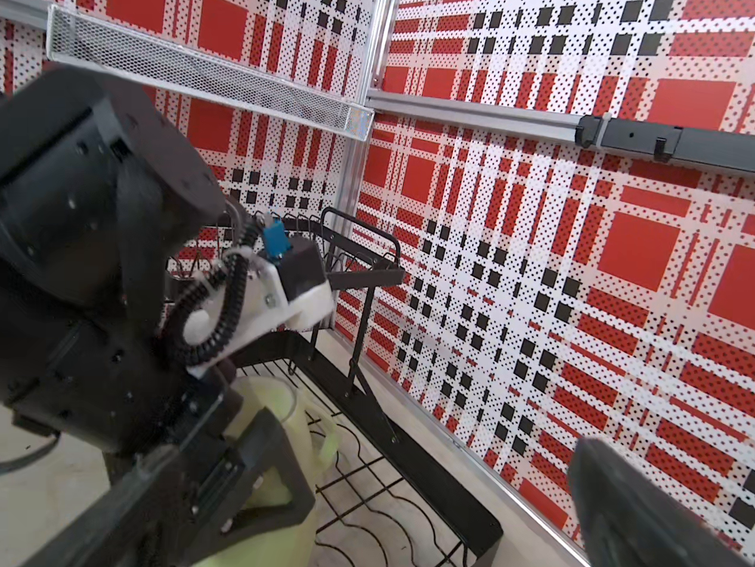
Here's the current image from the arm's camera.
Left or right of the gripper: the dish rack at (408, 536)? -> Right
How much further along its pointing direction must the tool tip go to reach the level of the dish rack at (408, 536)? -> Around 19.2 cm
